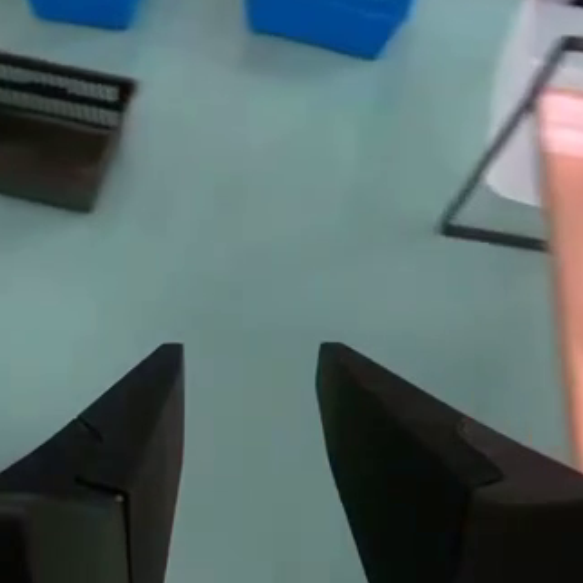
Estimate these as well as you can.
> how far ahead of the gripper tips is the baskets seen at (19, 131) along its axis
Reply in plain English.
Only counting the approach direction, the baskets seen at (19, 131) is forward of the fingertip plane by 414 millimetres.
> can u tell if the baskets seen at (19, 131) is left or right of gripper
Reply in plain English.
To center on the baskets seen at (19, 131), the arm must translate left.
